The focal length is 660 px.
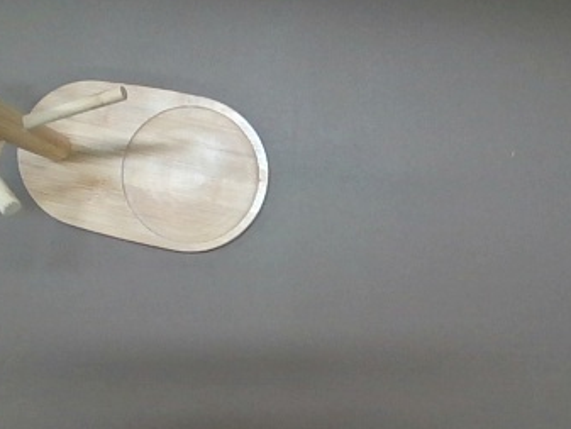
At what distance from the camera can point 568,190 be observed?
0.605 meters

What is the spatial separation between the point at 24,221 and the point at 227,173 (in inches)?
7.30

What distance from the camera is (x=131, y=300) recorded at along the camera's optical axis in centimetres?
58.3

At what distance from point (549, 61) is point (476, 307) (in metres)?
0.233

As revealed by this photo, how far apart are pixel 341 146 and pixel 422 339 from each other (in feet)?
0.625

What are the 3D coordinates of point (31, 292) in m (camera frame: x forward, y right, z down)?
(0.578, -0.226, 0.070)

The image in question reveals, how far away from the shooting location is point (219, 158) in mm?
583

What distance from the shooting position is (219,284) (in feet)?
1.926

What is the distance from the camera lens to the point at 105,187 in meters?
0.577

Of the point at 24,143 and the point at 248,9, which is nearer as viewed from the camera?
the point at 24,143

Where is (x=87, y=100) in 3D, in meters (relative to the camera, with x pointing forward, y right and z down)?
(0.439, -0.131, -0.075)

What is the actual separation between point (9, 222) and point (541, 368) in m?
0.501

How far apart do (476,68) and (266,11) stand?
196 millimetres

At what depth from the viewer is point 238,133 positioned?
0.583m

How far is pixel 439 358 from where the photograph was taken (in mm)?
596

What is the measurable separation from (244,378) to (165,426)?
84 mm

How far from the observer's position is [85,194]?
57.6 centimetres

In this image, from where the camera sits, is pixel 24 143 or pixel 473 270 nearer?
pixel 24 143

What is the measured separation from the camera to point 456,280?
23.55 inches

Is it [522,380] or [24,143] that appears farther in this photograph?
[522,380]

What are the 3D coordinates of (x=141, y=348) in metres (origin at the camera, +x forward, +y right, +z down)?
(0.582, -0.129, 0.120)
